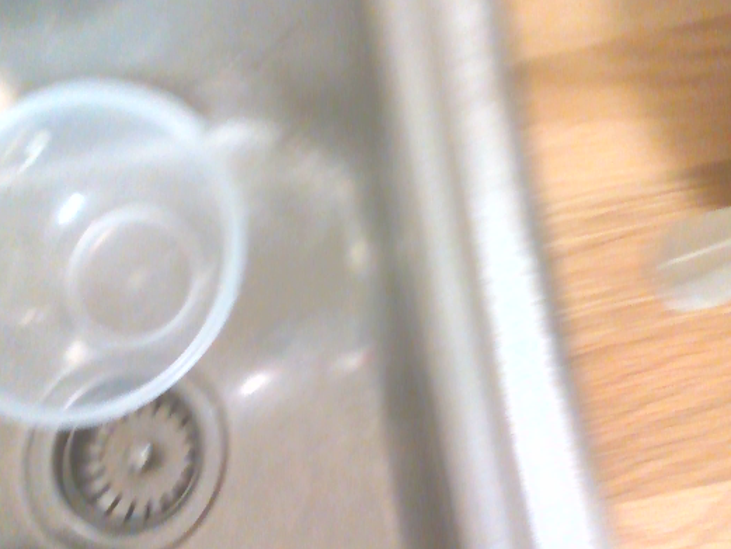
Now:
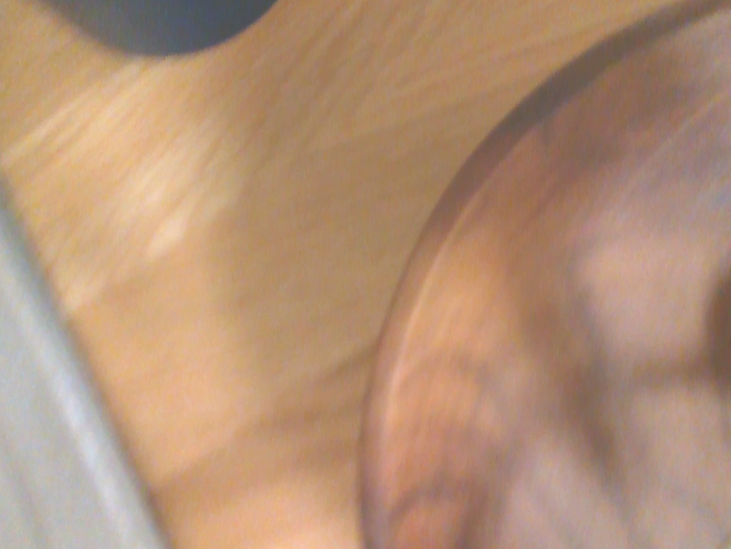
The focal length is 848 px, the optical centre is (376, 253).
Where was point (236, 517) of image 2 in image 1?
[575, 99]
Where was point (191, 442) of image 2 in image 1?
[556, 43]
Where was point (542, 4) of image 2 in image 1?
out of view
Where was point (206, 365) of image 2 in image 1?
out of view
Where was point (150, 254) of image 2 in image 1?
out of view
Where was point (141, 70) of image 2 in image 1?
out of view
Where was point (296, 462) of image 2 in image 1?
[631, 77]
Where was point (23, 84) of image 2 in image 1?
out of view
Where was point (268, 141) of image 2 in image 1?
out of view
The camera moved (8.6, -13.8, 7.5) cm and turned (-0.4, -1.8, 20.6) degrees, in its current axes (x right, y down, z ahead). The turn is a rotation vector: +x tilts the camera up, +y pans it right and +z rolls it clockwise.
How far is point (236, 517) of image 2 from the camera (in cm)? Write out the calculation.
Match in image 1: (575, 99)
Lens distortion: small
With the camera's turn undone = (575, 99) rotated by (0.4, 1.8, -20.6) degrees = (534, 26)
Parallax in y = 26 - 517 = -491 px
Pixels from centre = 26 - 253 = -227 px
Depth = (focal length * move down - pixels from centre * move ahead) / parallax = (848 * (-13.8) - (-227) * 7.5) / (-491) = (-11702.4 - (-1702.5)) / (-491) = -9999.9 / (-491) = 20.4 cm
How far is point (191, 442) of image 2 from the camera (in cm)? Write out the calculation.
Match in image 1: (556, 43)
Lens distortion: small
With the camera's turn undone = (556, 43) rotated by (0.4, 1.8, -20.6) degrees = (496, -19)
Parallax in y = -19 - 442 = -461 px
Pixels from centre = -19 - 253 = -272 px
Depth = (focal length * move down - pixels from centre * move ahead) / parallax = (848 * (-13.8) - (-272) * 7.5) / (-461) = (-11702.4 - (-2040)) / (-461) = -9662.4 / (-461) = 21.0 cm
